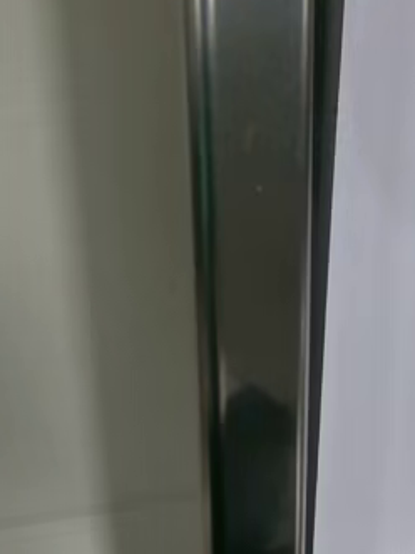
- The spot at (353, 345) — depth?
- 11.3 cm or so.
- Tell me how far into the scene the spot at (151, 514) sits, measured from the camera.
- Close to 11.3 cm.
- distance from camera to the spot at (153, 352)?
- The spot at (153, 352) sits about 10.6 cm away.
